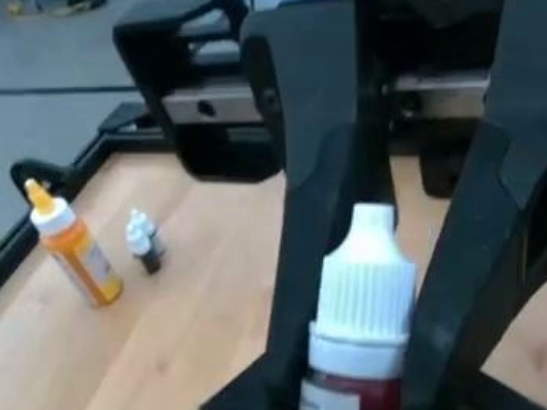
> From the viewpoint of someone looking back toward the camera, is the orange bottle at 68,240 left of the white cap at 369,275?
no
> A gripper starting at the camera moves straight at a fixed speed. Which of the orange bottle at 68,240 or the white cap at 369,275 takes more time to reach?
the orange bottle
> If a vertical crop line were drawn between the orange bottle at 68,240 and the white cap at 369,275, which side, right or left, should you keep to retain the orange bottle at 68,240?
left
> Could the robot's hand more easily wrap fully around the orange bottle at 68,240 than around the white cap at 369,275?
no
